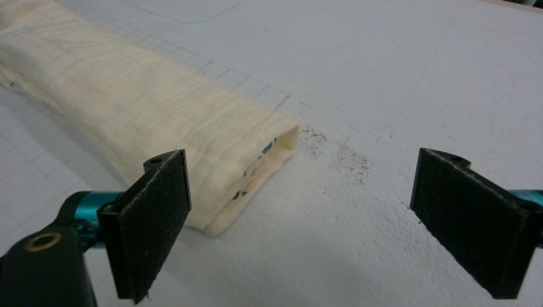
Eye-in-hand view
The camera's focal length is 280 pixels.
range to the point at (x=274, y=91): 0.210 m
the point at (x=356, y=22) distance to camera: 0.277 m
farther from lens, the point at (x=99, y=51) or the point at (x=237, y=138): The point at (x=99, y=51)
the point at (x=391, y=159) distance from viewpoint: 0.169 m
